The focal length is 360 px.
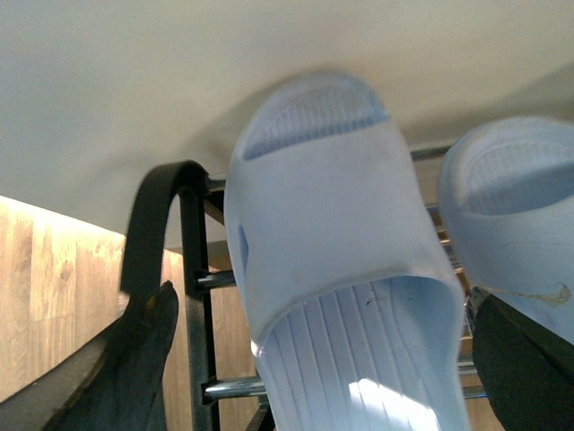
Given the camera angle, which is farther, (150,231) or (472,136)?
(472,136)

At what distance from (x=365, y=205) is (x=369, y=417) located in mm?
92

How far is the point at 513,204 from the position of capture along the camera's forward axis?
18.5 cm

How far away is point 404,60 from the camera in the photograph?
176mm

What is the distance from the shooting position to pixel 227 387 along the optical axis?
0.602 feet

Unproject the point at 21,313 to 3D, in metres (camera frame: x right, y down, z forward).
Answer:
(-0.547, 0.192, 0.730)

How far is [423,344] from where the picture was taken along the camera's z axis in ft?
0.51

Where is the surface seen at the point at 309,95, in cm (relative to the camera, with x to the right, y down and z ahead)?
(1.2, -6.2, 17.9)

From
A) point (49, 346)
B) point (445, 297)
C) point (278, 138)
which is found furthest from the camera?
point (49, 346)

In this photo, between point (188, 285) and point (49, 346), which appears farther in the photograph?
point (49, 346)

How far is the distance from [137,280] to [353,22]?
0.451ft

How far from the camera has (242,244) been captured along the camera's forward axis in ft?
0.55

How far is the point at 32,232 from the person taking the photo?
2.520 feet

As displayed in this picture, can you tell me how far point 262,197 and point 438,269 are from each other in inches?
3.08

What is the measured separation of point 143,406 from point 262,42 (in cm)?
14.4

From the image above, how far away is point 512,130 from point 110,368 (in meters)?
0.21

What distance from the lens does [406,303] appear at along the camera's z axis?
0.16 meters

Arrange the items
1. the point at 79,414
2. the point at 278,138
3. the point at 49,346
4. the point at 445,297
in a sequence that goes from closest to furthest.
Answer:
the point at 79,414, the point at 445,297, the point at 278,138, the point at 49,346

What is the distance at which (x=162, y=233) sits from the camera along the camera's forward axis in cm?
14.4

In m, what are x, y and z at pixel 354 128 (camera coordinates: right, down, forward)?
(0.032, -0.043, 0.168)

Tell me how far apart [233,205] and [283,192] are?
3.0 centimetres

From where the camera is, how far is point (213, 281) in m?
0.20
